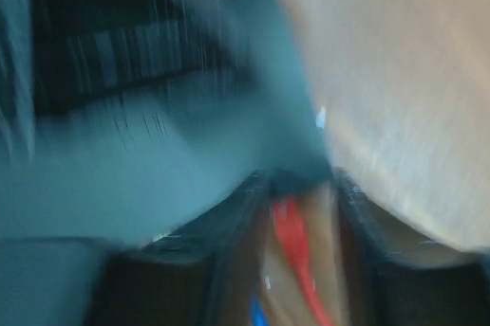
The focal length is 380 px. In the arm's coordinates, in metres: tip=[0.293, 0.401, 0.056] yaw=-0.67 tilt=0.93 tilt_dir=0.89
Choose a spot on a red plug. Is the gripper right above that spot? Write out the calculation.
Red plug: pixel (293, 226)
Where the gripper would land: (297, 174)
Offset right in the picture ≈ -0.002 m
Offset up in the picture ≈ -0.025 m
Picture right, in the arm's axes = (cos(yaw), sin(yaw)) = (cos(-0.67), sin(-0.67)) = (0.784, -0.621)
Picture up, in the arm's axes = (-sin(yaw), cos(yaw)) = (0.621, 0.784)
Move = offset right × picture right + offset up × picture up = -0.002 × (0.784, -0.621) + (-0.025) × (0.621, 0.784) = (-0.017, -0.018) m
Target = tip + move = (0.293, 0.401) + (-0.017, -0.018) = (0.276, 0.383) m
Distance to move = √((-0.017)² + (-0.018)²) = 0.025 m
Lined up (within 0.02 m)? 0.025 ≥ 0.02, so no
